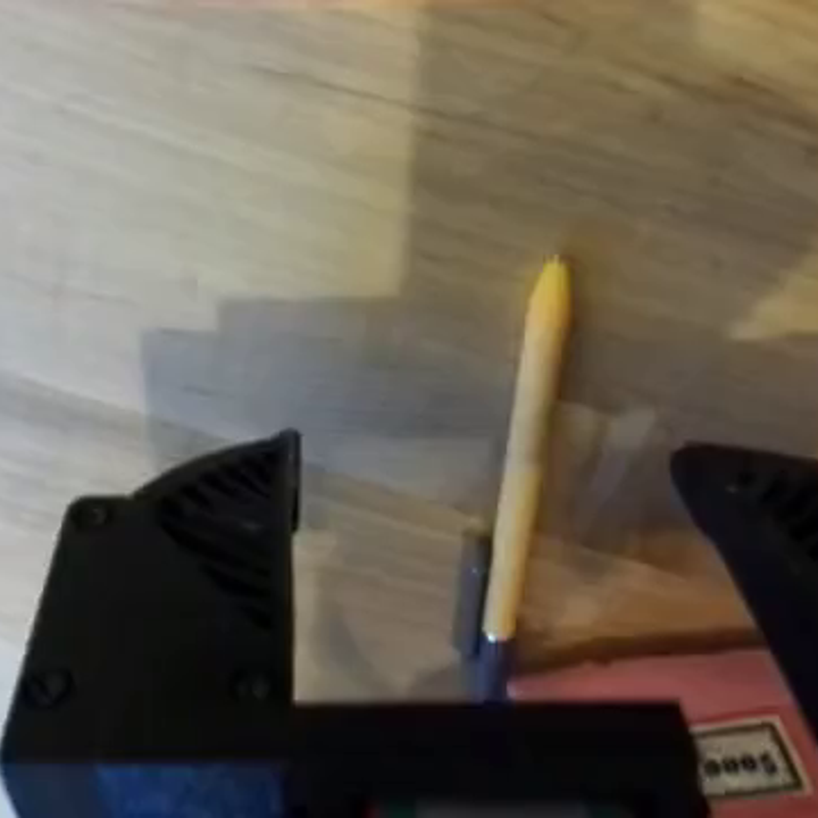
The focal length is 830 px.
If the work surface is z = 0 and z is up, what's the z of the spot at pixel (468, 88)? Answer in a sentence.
Its height is 0.0 centimetres.
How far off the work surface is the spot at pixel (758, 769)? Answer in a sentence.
It's 4.5 centimetres up.
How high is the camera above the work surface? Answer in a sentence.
It's 21.4 centimetres up.
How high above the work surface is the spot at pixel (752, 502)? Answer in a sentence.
It's 9.6 centimetres up.
